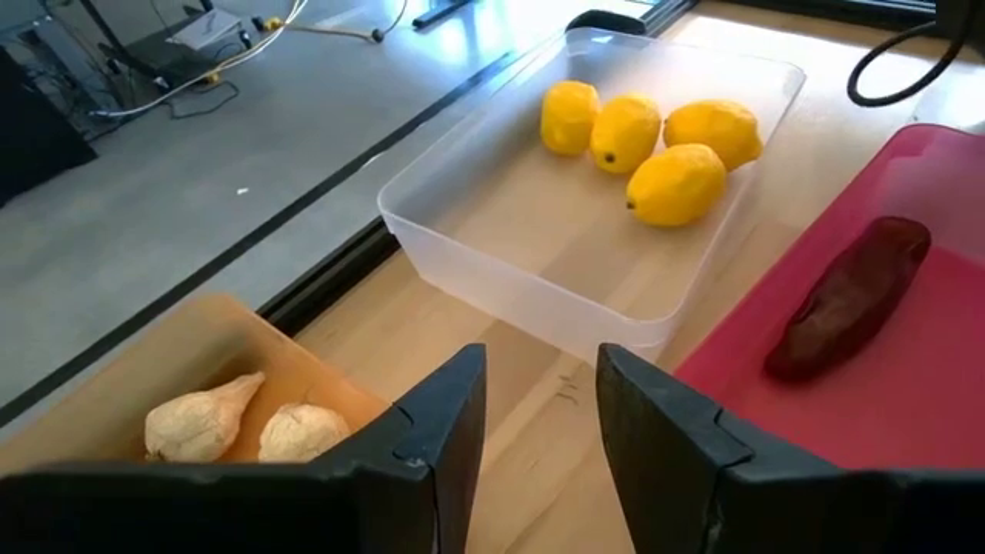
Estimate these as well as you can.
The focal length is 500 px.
### need width of the dark red chili
Answer in cm. Return JSON.
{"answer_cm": 4.0}

### Find the distance between the dark red chili and the camera. Answer in cm. Return JSON.
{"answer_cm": 25.7}

